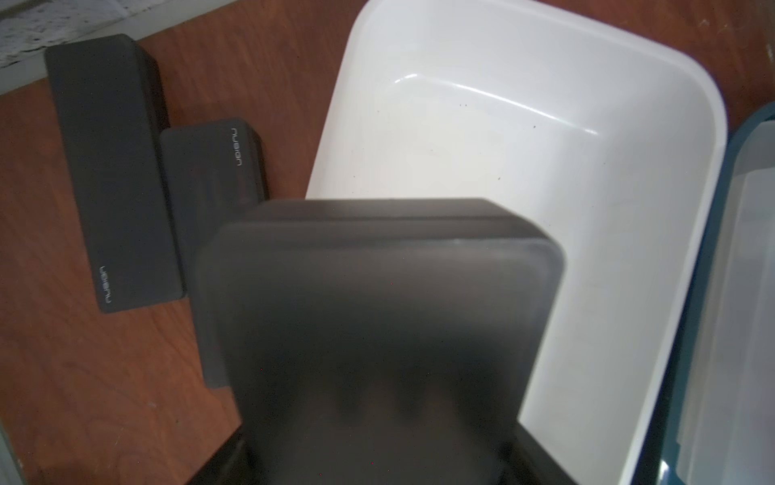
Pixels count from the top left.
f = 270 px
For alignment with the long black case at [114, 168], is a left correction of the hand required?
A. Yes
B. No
A

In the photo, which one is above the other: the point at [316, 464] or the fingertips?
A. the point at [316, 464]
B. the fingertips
B

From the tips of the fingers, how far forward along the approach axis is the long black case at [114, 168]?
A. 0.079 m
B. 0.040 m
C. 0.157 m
C

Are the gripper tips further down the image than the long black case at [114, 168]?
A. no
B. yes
B

